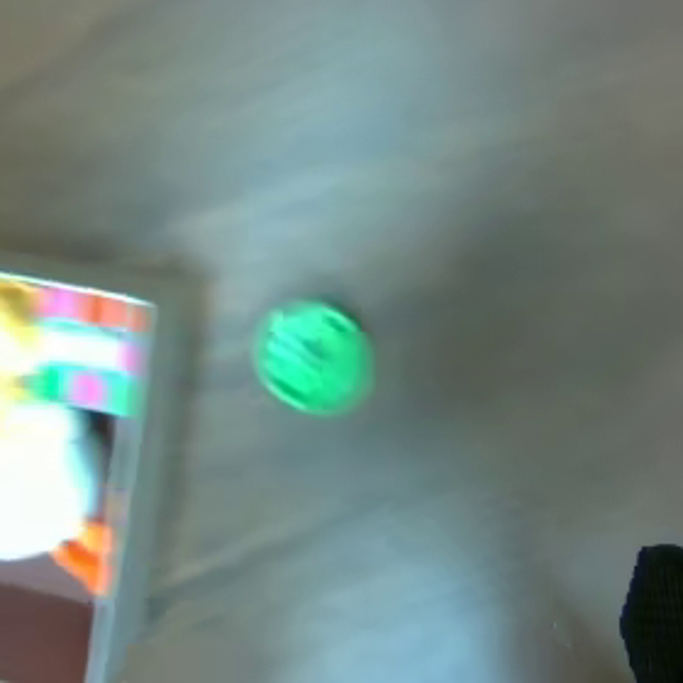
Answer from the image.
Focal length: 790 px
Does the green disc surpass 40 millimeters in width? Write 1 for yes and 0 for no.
1

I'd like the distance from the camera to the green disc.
approx. 375 millimeters

